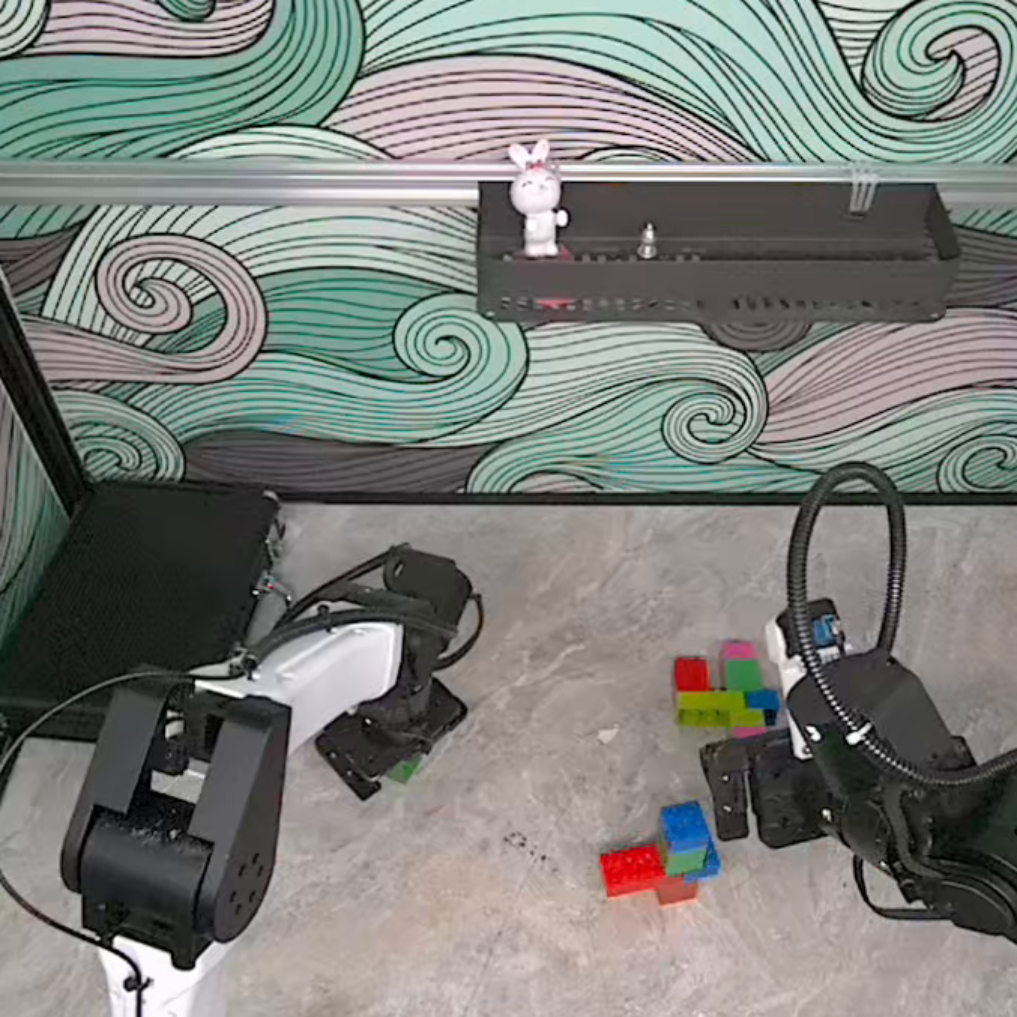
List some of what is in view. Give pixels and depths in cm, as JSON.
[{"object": "blue lego brick", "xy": [684, 822], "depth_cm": 85.0}, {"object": "red long lego brick", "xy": [633, 869], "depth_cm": 88.6}]
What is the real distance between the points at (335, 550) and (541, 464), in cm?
24.8
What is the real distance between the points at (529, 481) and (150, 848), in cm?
77.7
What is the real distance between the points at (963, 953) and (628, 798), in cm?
30.6
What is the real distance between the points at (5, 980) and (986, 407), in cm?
109.7
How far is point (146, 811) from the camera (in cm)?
56.7
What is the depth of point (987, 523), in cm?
122.2
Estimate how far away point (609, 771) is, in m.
1.013
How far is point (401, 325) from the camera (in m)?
1.114
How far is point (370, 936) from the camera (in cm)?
91.0
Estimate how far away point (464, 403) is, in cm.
118.2
